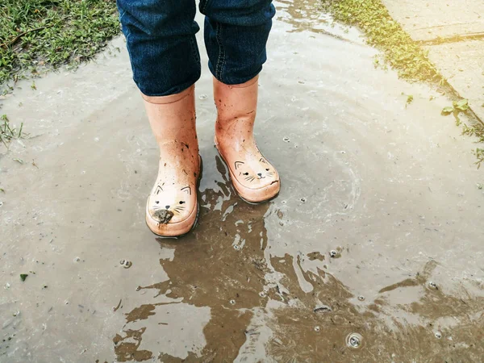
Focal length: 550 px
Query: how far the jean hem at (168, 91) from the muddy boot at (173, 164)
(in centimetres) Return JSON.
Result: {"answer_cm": 14.1}
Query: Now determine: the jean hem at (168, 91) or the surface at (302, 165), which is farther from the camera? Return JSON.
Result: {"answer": "surface at (302, 165)"}
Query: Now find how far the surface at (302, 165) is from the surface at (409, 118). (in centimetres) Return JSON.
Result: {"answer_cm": 25.5}
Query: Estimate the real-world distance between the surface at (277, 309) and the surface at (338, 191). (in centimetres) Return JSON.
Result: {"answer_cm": 25.9}
